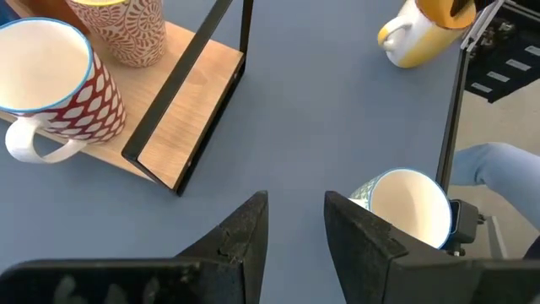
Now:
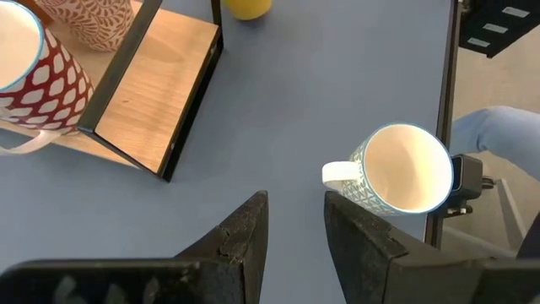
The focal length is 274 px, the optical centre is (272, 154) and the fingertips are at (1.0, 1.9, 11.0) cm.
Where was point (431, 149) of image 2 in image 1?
[432, 193]
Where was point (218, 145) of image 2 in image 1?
[230, 166]
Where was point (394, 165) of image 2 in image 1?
[398, 206]
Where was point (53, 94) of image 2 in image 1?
[91, 110]
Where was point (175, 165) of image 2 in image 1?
[188, 181]
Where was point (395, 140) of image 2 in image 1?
[400, 183]
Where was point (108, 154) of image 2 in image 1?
[129, 167]
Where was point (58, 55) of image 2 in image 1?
[101, 75]
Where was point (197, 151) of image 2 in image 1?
[209, 169]
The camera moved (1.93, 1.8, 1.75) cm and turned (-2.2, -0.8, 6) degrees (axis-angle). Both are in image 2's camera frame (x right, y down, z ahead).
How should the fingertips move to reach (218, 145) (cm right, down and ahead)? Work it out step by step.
Match in image 1: (230, 166)
Lens distortion: small
With the camera's turn undone = (230, 166) rotated by (2.2, 0.8, -6) degrees = (235, 160)
Disparity in x = 235 - 218 = 17 px
Pixels from centre = 235 - 272 = -37 px
Depth = (focal length * move right - pixels from centre * move ahead) / disparity = (274 * 1.93 - (-37) * 1.75) / 17 = (528.82 - (-64.75)) / 17 = 593.57 / 17 = 34.9 cm
Right of the camera = (x - centre x) * depth / focal length = (218 - 272) * 34.9 / 274 = -6.9 cm
Down from the camera = (y - centre y) * depth / focal length = (145 - 154) * 34.9 / 274 = -1.1 cm
Offset = (right, down, depth) - fingertips = (-6.9, -1.1, 34.9) - (1.0, 1.9, 11.0) = (-7.9, -3.0, 23.9) cm
Is that point where the fingertips would close? no
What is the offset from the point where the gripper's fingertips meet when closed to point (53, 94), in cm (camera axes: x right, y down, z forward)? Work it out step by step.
Match in image 1: (91, 110)
Lens distortion: small
With the camera's turn undone = (91, 110) rotated by (2.2, 0.8, -6) degrees = (91, 119)
Disparity in x = 91 - 53 = 38 px
Pixels from centre = 91 - 272 = -181 px
Depth = (focal length * move right - pixels from centre * move ahead) / disparity = (274 * 1.93 - (-181) * 1.75) / 38 = (528.82 - (-316.75)) / 38 = 845.57 / 38 = 22.3 cm
Right of the camera ≈ -18.0 cm
Down from the camera ≈ -5.0 cm
Offset = (right, down, depth) - fingertips = (-18.0, -5.0, 22.3) - (1.0, 1.9, 11.0) = (-19.0, -6.9, 11.3) cm
Is that point where the fingertips would close? no
